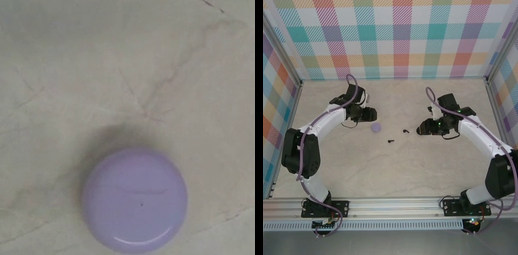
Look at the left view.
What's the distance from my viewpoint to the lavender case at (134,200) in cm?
19.4
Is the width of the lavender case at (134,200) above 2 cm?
Yes.
